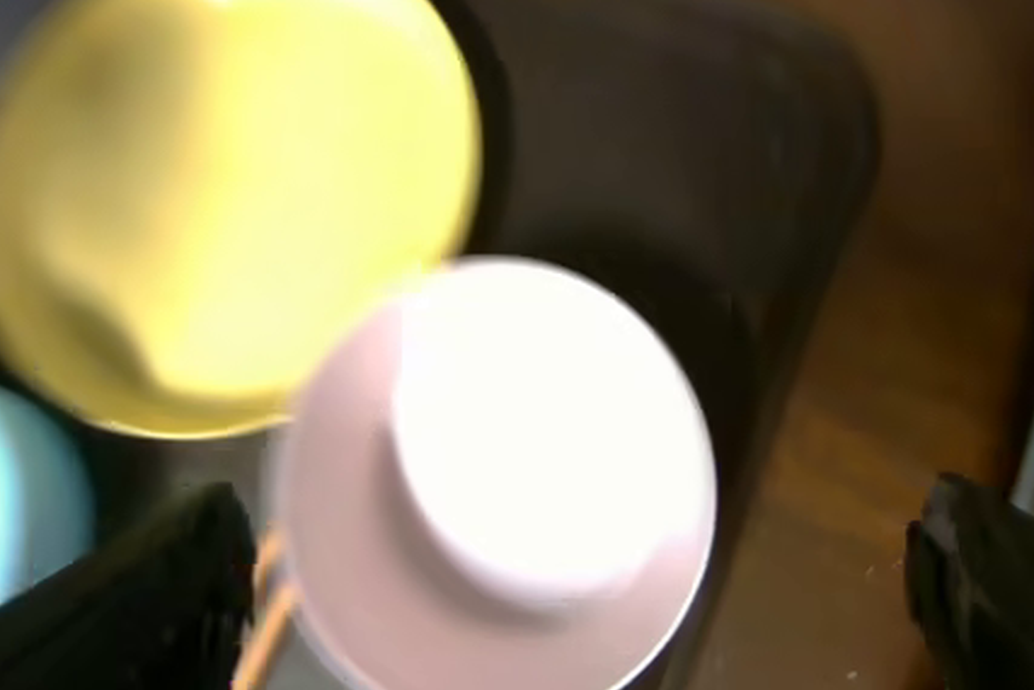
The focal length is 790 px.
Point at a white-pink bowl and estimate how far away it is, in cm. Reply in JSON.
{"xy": [502, 470], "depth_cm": 25.2}
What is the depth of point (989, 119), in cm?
26.4
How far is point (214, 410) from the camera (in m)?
0.268
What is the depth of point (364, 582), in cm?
22.7
